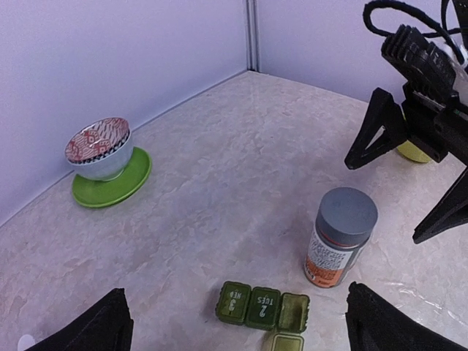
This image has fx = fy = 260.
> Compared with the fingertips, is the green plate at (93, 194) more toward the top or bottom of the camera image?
The green plate at (93, 194) is nearer the top of the camera image than the fingertips.
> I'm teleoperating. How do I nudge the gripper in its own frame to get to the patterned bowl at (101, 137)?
The gripper should go 24.4 cm left, 3.7 cm down and 35.3 cm forward.
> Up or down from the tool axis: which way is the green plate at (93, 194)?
In the gripper's own frame, pointing straight at the green plate at (93, 194) requires the gripper to move down.
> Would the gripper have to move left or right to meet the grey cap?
My answer: right.
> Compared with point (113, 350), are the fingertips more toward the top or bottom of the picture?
The fingertips are nearer the top of the picture than point (113, 350).
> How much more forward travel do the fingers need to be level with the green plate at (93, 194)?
Around 26.9 cm forward.
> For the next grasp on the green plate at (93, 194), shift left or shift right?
Left, judging by the image.
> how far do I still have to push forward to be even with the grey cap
The grey cap: 9.6 cm.
